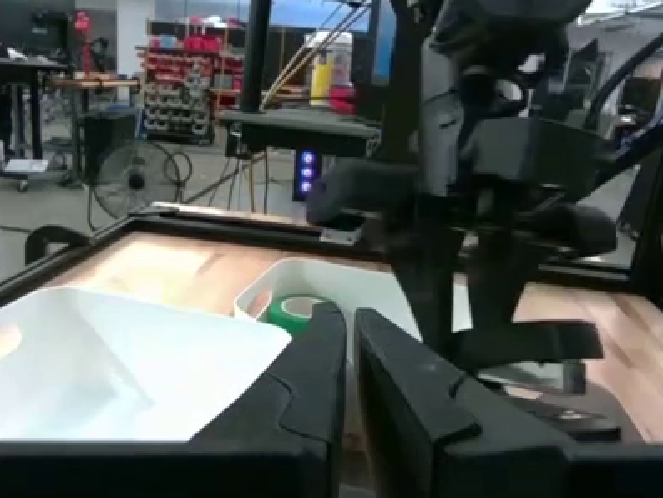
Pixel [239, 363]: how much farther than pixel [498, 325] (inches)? ~3.0 in.
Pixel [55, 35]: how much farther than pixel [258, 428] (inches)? ~122.6 in.
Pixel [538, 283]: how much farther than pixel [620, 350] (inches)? ~6.4 in.
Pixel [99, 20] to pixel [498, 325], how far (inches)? ~182.6 in.
